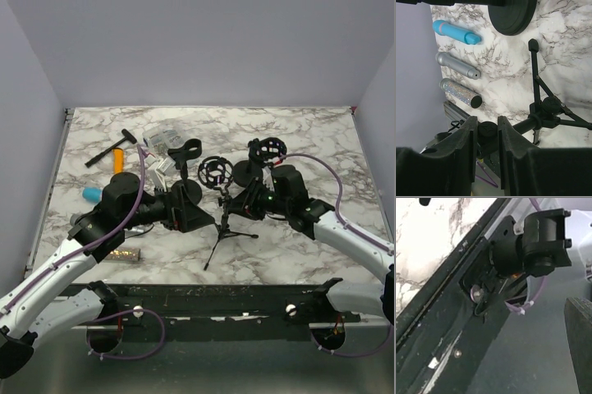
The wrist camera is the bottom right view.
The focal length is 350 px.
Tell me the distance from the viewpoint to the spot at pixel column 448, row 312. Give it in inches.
19.7 inches
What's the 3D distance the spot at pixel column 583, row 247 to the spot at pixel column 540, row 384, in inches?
11.2 inches
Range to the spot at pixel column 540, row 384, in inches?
25.3 inches
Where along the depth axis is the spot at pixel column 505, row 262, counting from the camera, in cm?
55.4 centimetres
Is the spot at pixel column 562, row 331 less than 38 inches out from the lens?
yes
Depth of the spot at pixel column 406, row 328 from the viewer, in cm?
44.3 centimetres
